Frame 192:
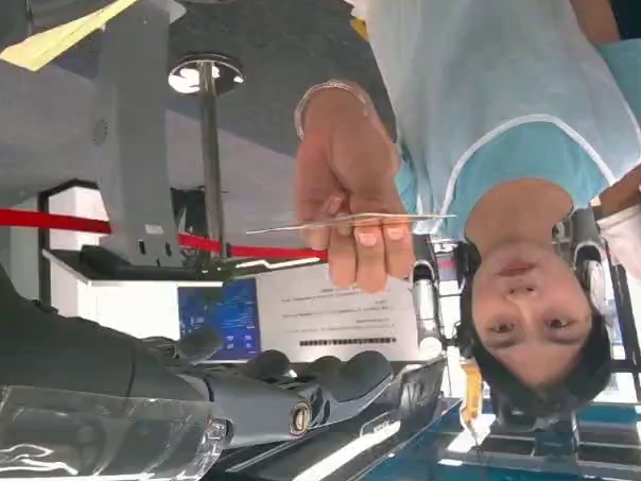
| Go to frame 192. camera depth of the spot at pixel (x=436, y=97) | 759 millimetres |
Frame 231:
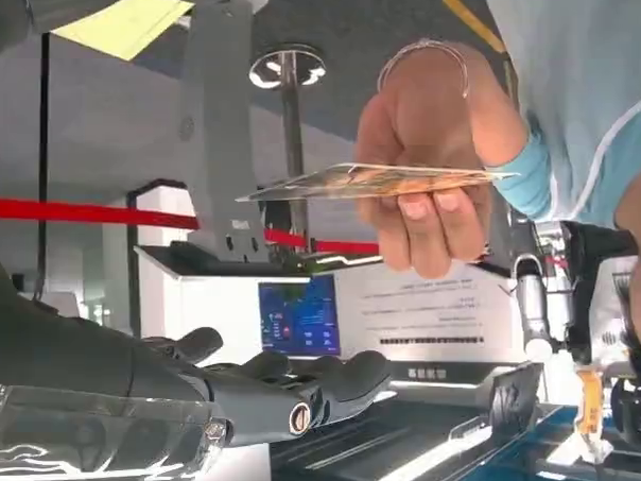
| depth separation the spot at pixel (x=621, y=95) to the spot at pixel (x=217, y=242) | 798 millimetres |
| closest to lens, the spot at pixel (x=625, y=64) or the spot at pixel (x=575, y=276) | the spot at pixel (x=625, y=64) |
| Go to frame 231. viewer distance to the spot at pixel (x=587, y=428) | 1683 millimetres |
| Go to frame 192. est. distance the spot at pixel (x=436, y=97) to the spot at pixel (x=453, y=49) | 73 millimetres |
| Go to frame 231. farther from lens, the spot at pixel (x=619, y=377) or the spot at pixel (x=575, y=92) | the spot at pixel (x=619, y=377) |
